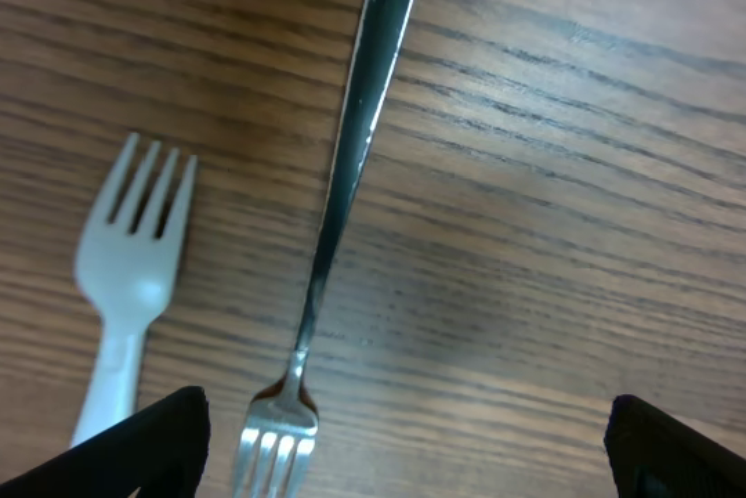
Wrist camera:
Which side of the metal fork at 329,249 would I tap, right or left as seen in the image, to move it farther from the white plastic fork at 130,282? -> Left
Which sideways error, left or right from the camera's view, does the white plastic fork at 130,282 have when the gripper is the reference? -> Left
